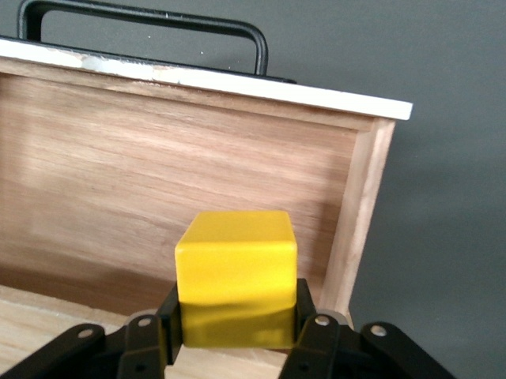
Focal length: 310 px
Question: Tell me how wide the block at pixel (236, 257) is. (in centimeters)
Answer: 5.0

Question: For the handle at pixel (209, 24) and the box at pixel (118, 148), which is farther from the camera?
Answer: box

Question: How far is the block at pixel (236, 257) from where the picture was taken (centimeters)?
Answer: 12.5

